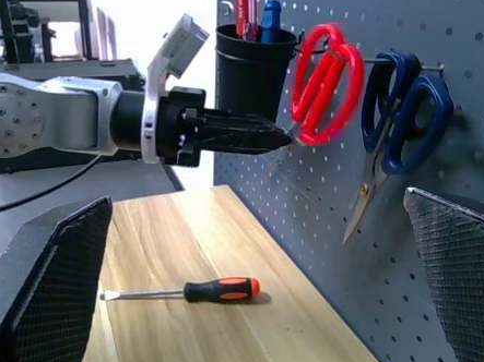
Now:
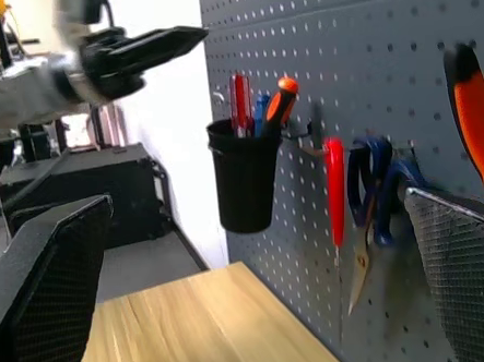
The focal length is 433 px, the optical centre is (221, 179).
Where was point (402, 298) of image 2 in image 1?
[395, 229]
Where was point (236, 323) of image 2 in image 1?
[217, 242]
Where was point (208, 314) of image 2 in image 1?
[190, 232]
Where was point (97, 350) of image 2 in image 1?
hidden
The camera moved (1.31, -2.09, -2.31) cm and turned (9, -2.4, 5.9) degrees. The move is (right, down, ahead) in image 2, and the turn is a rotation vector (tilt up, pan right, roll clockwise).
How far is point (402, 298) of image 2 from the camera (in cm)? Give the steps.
In image 1: (395, 229)
Lens distortion: small
Corrected for the turn = (395, 229) rotated by (-9, 2.4, -5.9) degrees = (430, 281)
Parallax in x = 430 - 402 = 28 px
Pixels from centre = 430 - 221 = 209 px
Depth = (focal length * move right - pixels from centre * move ahead) / parallax = (433 * 1.31 - 209 * (-2.31)) / 28 = (567.23 - (-482.79)) / 28 = 1050.02 / 28 = 37.5 cm
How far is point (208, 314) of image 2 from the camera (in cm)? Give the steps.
In image 1: (190, 232)
Lens distortion: small
Corrected for the turn = (190, 232) rotated by (-9, 2.4, -5.9) degrees = (217, 305)
Parallax in x = 217 - 208 = 9 px, too small to triangulate
Depth ≈ 61.1 cm
